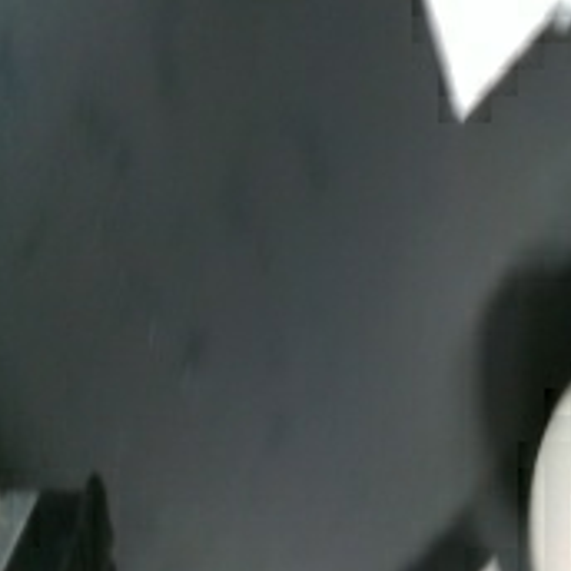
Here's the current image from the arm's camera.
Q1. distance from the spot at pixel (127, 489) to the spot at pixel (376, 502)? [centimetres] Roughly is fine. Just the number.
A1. 10

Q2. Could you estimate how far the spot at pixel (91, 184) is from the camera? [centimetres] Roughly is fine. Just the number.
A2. 19

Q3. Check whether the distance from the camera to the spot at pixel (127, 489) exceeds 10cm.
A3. yes

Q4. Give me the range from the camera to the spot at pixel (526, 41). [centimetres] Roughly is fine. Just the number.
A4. 18

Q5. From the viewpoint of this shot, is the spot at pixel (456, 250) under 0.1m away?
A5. no

